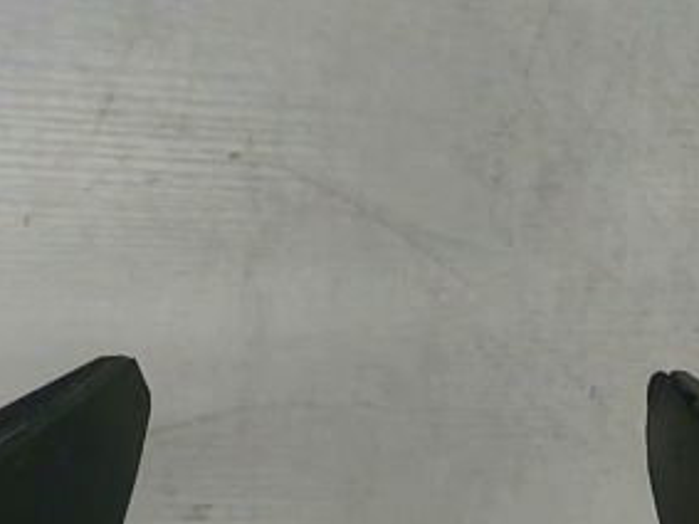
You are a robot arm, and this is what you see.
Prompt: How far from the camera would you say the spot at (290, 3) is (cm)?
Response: Somewhere near 36.6 centimetres.

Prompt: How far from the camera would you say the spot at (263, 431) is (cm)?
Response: Somewhere near 36.3 centimetres.

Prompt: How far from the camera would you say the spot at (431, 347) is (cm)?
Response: Somewhere near 37.9 centimetres.

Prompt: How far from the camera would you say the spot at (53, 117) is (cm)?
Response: Somewhere near 34.5 centimetres.

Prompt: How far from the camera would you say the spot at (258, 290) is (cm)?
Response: Somewhere near 36.3 centimetres.

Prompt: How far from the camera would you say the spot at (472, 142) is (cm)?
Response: Somewhere near 38.3 centimetres.

